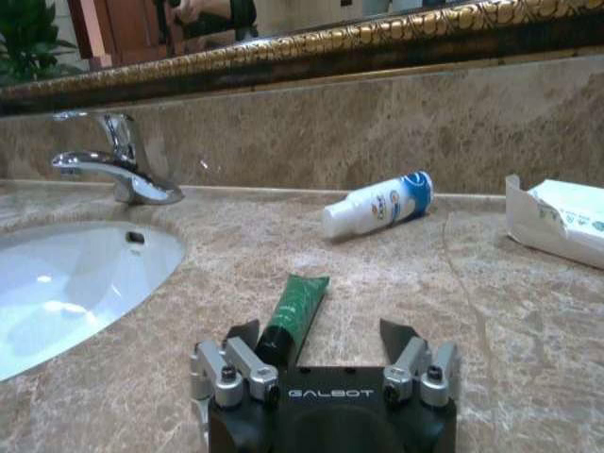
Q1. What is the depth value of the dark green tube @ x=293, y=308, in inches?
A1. About 9 inches.

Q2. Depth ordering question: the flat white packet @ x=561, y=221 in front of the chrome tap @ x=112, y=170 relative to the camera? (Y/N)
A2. Y.

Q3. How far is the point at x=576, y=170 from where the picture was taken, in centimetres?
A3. About 36 centimetres.

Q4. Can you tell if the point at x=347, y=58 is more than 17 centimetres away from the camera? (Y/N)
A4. Y.

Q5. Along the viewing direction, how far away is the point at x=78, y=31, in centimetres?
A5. About 143 centimetres.

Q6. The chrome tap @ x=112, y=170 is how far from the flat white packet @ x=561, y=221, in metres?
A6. About 0.58 metres.

